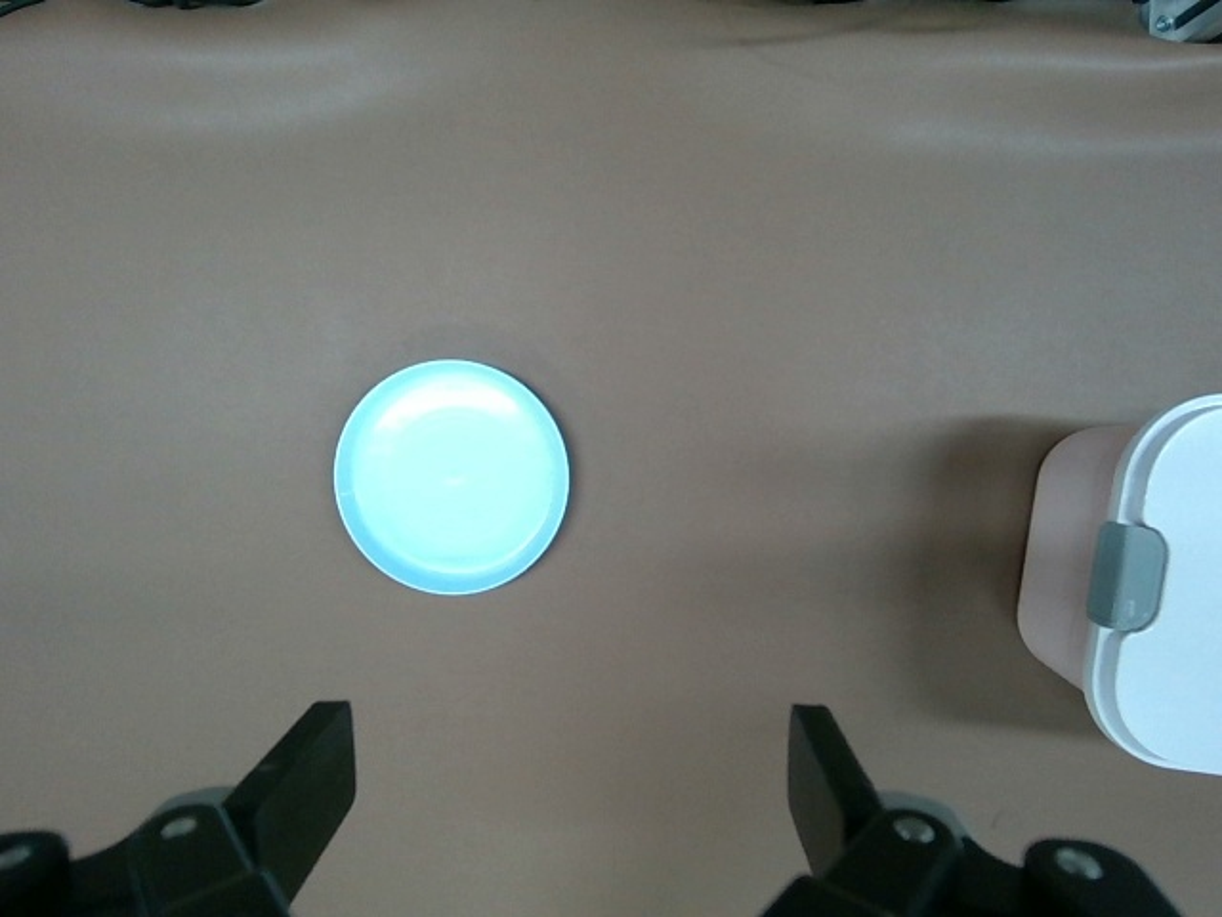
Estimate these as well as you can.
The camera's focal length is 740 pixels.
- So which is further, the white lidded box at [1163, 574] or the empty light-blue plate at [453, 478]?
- the empty light-blue plate
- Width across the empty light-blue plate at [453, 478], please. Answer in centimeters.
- 18.6 cm
